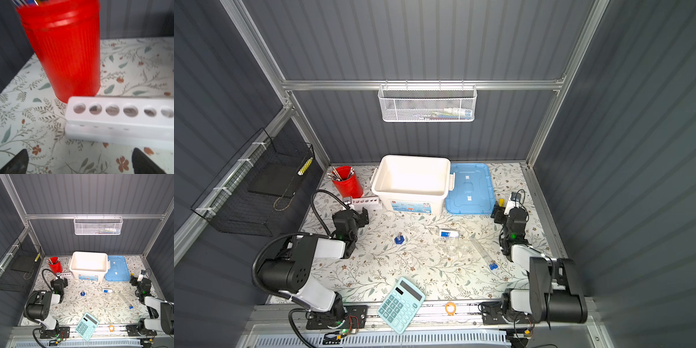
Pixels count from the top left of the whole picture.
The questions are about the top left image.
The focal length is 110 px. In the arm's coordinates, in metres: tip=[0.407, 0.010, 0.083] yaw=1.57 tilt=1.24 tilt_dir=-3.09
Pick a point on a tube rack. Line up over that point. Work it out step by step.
Tube rack: pixel (124, 120)
Spot straight below the gripper: (87, 173)
Error right in the picture ≈ 0.053 m
Error up in the picture ≈ 0.039 m
Picture right, in the arm's axes = (cos(yaw), sin(yaw)) = (cos(1.57), sin(1.57)) = (0.001, 1.000)
Picture up, in the arm's axes = (-sin(yaw), cos(yaw)) = (-1.000, 0.001)
Move = error right · picture right + error up · picture up = 0.053 · (0.001, 1.000) + 0.039 · (-1.000, 0.001) = (-0.039, 0.053) m
Goal = tip + move = (0.407, 0.010) + (-0.039, 0.053) = (0.368, 0.063) m
Distance to move = √((-0.039)² + 0.053²) = 0.066 m
Lined up before moving (within 0.02 m)? 0.066 ≥ 0.02, so no
